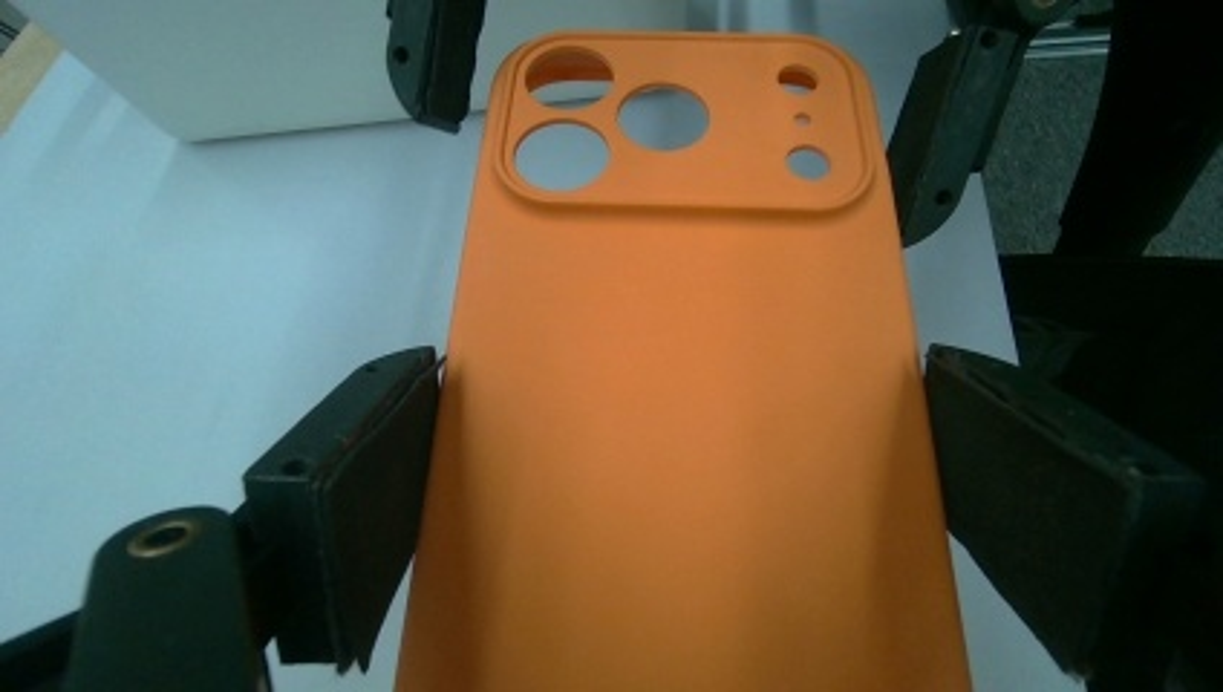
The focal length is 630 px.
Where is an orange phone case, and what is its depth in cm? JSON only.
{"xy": [685, 531], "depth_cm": 7.9}
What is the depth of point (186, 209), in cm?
29.8
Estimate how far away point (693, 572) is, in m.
0.08
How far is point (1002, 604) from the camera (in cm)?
16.6
